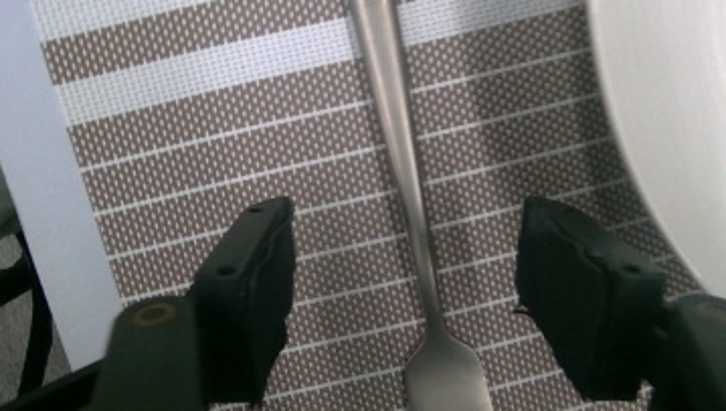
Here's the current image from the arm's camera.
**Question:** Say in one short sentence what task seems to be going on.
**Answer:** The gripper seems to be reaching to pick up a piece of cutlery.

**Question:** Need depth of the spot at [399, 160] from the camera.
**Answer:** 121 mm

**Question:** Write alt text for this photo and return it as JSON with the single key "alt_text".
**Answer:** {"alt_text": "Two dark gripper fingers on either side of a silver utensil lying on a brown and white striped woven mat, with the edge of a round white object at the right."}

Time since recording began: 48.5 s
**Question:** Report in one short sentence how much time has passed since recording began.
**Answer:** 48.5 seconds have passed since recording began.

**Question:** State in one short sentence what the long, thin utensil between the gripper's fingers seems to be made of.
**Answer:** It seems to be made of metal.

